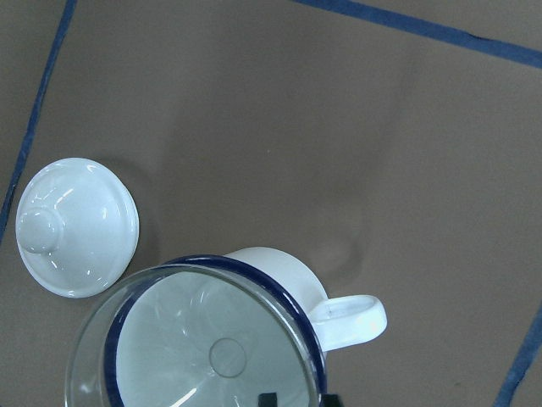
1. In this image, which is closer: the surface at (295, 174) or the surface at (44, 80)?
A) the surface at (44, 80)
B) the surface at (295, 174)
B
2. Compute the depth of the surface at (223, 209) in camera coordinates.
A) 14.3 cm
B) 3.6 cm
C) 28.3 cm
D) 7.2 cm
C
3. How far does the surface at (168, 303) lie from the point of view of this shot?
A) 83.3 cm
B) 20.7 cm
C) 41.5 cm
B
